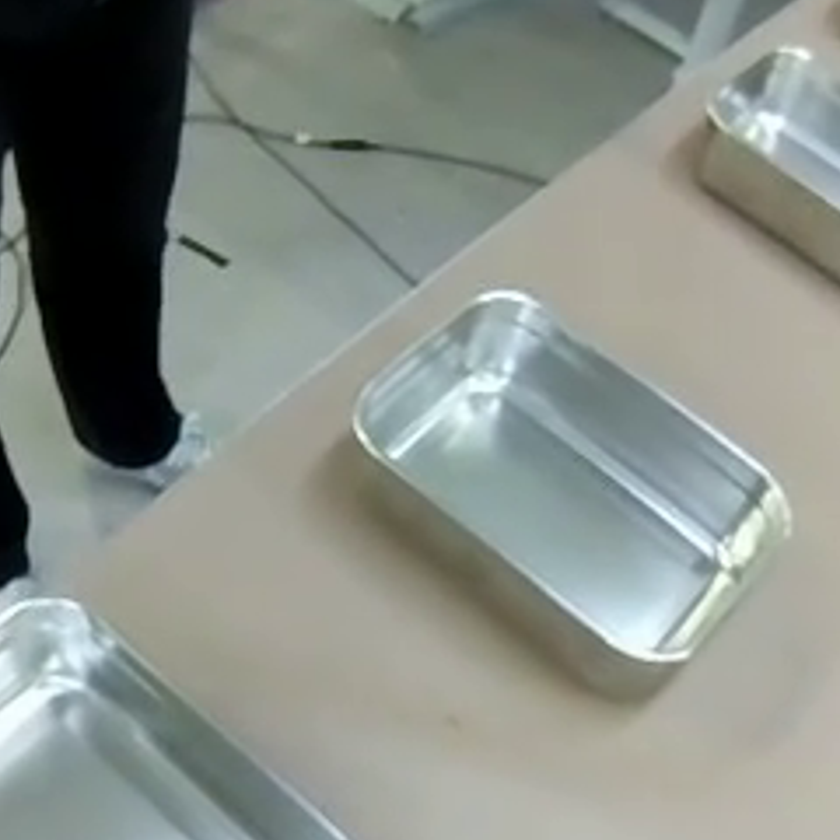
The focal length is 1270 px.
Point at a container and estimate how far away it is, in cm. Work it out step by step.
Location: (551, 474)
Edges: (407, 355), (724, 614)
Apparent size = √((724 − 407)² + (614 − 355)²) = 409 px
Actual size ≈ 18.9 cm
Depth = focal length × actual size / apparent size = 1270 × 18.9 / 409 = 58.7 cm
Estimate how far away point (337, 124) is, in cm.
202.0
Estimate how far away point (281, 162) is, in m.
1.967
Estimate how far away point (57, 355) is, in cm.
144.5
